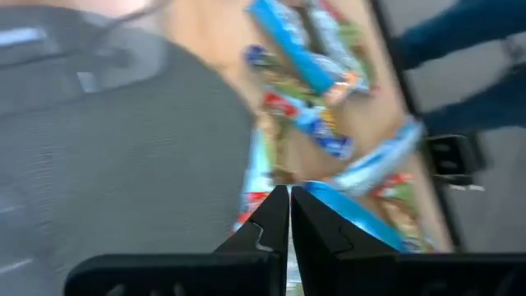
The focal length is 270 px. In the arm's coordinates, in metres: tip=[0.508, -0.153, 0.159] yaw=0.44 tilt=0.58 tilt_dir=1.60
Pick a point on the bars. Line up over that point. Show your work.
Bars: at (316, 90)
Spot straight below the gripper: (239, 198)
Error right in the image ≈ 0.071 m
Error up in the image ≈ 0.101 m
Image right, in the arm's axes = (cos(yaw), sin(yaw)) = (cos(0.44), sin(0.44)) = (0.905, 0.426)
Image up, in the arm's axes = (-sin(yaw), cos(yaw)) = (-0.426, 0.905)
Move = error right × image right + error up × image up = 0.071 × (0.905, 0.426) + 0.101 × (-0.426, 0.905) = (0.021, 0.122) m
Goal = tip + move = (0.508, -0.153) + (0.021, 0.122) = (0.529, -0.031) m
Length of the move = √(0.021² + 0.122²) = 0.124 m
Lined up already (within 0.02 m)? 0.124 ≥ 0.02, so no
